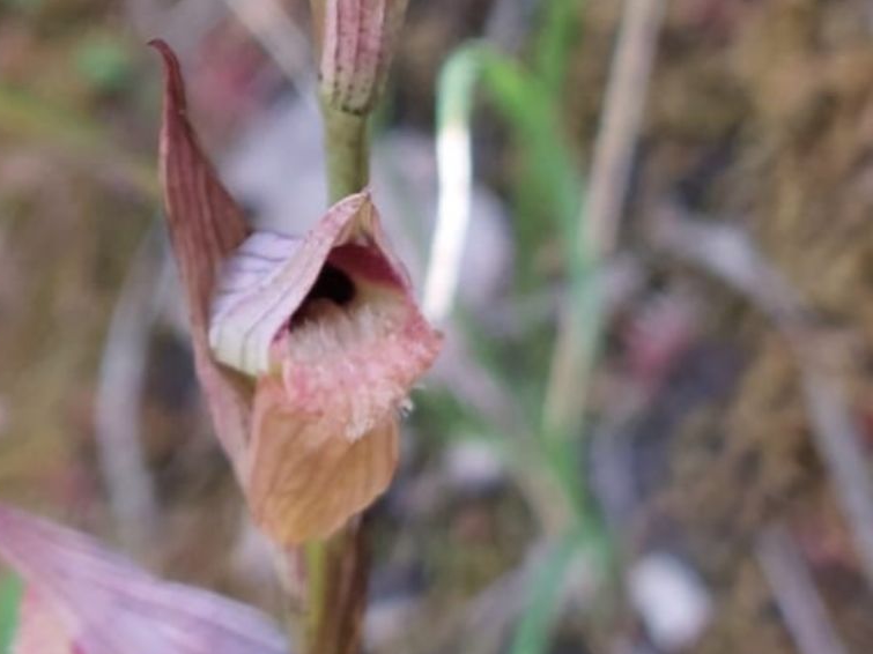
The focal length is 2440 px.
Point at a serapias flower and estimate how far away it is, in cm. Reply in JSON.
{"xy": [295, 343], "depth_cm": 14.1}
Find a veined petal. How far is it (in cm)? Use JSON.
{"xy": [199, 257], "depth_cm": 15.1}
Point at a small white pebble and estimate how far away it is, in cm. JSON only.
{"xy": [668, 601], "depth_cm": 23.0}
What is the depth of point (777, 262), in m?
0.236
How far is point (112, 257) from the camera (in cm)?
29.5
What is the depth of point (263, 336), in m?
0.142
